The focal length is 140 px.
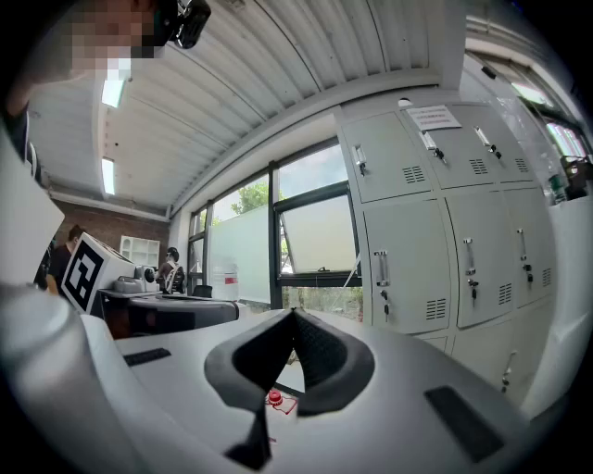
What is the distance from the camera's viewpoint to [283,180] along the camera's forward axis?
1.704m

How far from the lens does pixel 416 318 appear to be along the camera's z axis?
311 millimetres

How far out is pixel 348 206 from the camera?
126.2cm

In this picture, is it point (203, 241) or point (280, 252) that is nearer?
point (280, 252)

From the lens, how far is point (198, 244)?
8.586ft

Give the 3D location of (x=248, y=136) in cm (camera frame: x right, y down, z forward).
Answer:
(-60.2, -133.0, 151.5)

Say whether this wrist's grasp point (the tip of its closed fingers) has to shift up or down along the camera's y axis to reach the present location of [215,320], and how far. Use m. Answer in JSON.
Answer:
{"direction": "down", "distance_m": 0.024}

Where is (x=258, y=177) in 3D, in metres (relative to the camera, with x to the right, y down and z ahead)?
(-0.531, -0.908, 1.899)

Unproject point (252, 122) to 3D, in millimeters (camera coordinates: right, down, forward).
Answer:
(-535, -1457, 1401)

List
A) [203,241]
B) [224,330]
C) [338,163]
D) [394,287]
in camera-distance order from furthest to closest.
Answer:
[203,241], [338,163], [394,287], [224,330]

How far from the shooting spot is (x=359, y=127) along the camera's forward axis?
19.49 inches

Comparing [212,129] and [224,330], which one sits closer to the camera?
[224,330]

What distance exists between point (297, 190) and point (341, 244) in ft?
2.619

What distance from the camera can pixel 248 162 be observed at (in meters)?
1.703

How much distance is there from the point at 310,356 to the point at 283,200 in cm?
154.8

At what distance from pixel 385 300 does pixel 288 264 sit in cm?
127.3

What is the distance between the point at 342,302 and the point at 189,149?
2.814 meters

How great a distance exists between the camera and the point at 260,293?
1635mm

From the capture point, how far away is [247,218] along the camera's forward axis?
6.218 feet

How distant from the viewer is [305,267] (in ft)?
4.872

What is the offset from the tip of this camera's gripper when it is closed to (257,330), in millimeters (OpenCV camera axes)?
(-14, -2, -38)

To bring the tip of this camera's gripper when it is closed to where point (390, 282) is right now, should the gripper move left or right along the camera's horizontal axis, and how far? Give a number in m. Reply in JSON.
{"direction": "right", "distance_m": 0.297}

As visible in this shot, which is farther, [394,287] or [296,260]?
[296,260]

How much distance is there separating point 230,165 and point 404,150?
2095 mm

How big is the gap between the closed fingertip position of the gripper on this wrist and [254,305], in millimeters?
1836

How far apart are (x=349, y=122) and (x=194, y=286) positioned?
12.205 feet

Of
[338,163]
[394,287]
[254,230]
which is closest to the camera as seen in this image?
[394,287]
